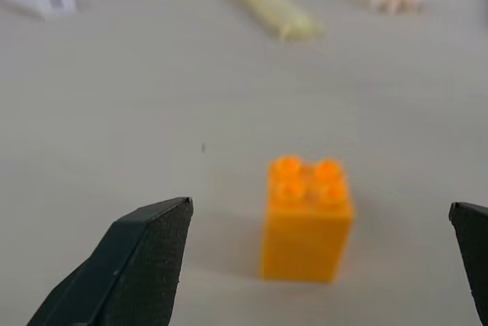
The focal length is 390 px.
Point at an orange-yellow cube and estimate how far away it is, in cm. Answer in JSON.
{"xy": [309, 219], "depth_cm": 13.8}
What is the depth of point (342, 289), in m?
0.156
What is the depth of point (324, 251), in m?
0.147
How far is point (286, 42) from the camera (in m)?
0.382
